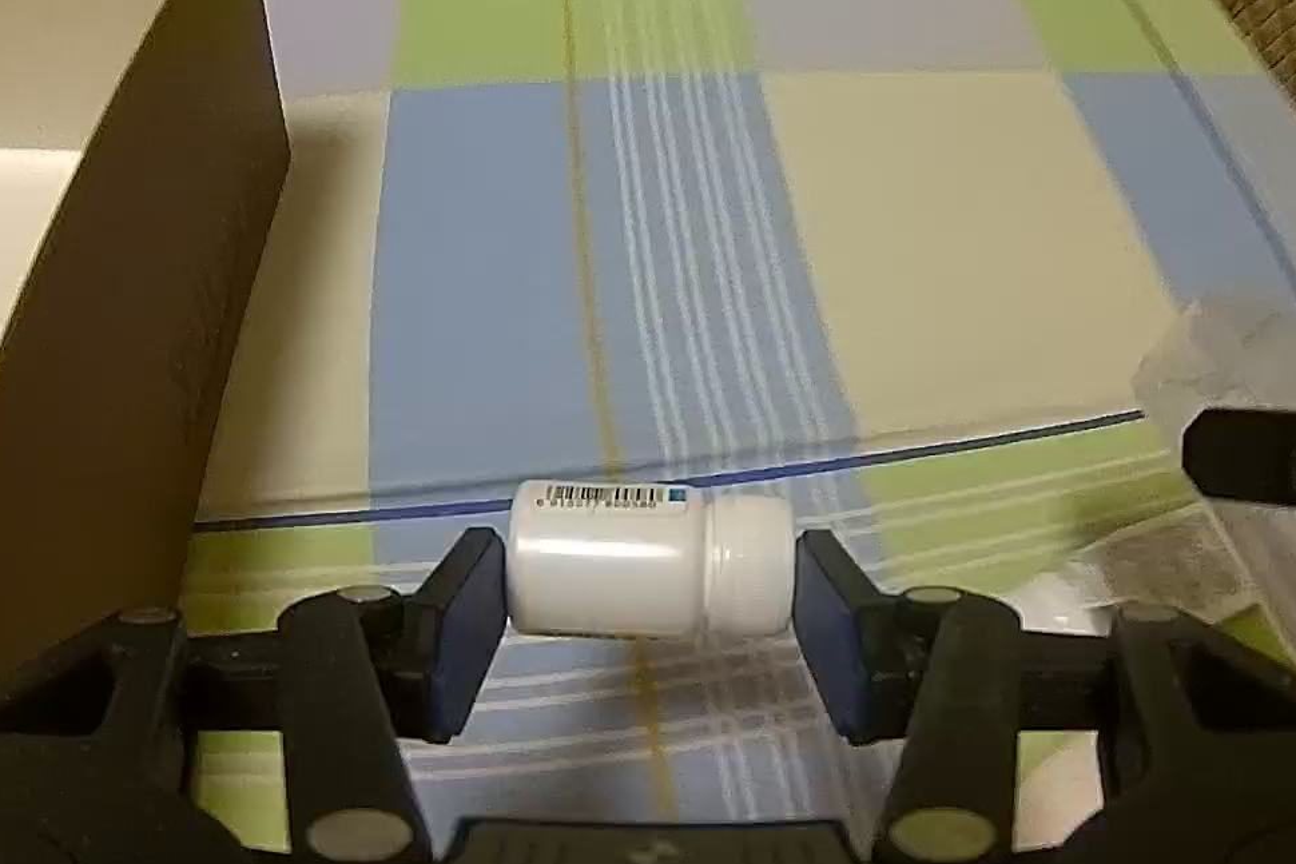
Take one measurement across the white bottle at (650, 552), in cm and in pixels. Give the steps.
Physical size ≈ 2.2 cm
Edge pixels: (647, 639), (653, 484)
Size in pixels = sqrt((653 - 647)^2 + (639 - 484)^2) = 155 px
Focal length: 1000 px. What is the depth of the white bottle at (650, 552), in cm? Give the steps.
Depth = focal length * physical size / size in pixels = 1000 * 2.2 / 155 = 14.2 cm
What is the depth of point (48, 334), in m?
0.165
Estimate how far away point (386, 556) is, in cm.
25.7
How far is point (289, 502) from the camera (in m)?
0.261
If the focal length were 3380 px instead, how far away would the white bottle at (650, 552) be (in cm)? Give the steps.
Depth = focal length * physical size / size in pixels = 3380 * 2.2 / 155 = 48.0 cm
